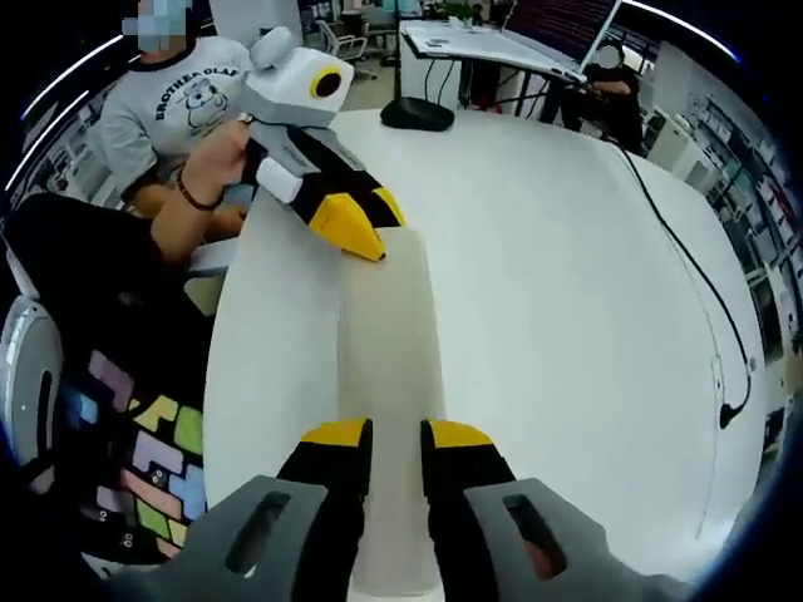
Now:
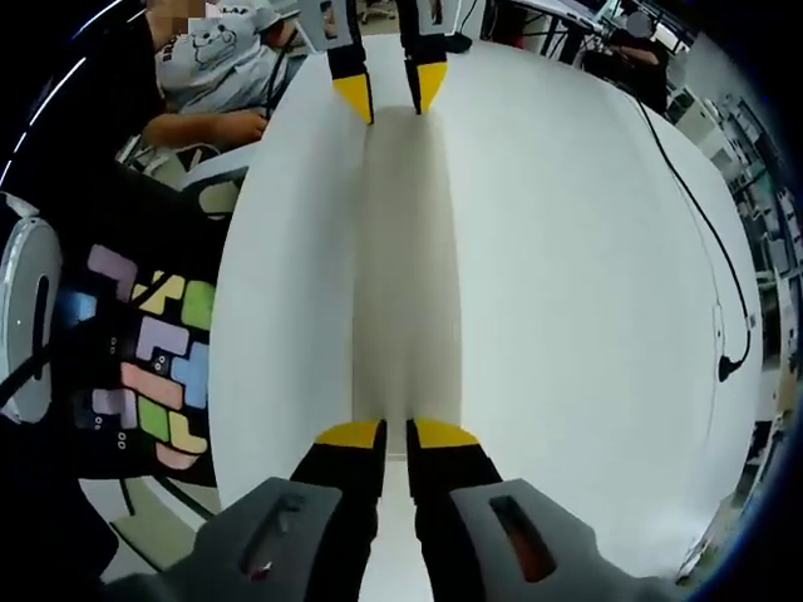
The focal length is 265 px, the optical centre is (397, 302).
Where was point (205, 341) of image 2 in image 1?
[200, 465]
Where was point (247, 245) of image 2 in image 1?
[230, 388]
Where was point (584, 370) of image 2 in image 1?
[576, 492]
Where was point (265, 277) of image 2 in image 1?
[252, 427]
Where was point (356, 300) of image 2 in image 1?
hidden
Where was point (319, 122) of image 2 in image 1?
[296, 237]
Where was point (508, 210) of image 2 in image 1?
[503, 347]
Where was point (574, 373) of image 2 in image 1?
[566, 497]
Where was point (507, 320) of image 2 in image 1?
hidden
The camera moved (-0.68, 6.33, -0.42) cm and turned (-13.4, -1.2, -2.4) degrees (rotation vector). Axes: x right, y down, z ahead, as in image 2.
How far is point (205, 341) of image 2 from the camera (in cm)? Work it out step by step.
Match in image 1: (200, 465)
Lens distortion: too large to triangulate
Depth by eye: about 18.8 cm
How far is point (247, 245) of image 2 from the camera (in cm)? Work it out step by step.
Match in image 1: (230, 388)
Lens distortion: too large to triangulate
Depth by eye: about 17.7 cm
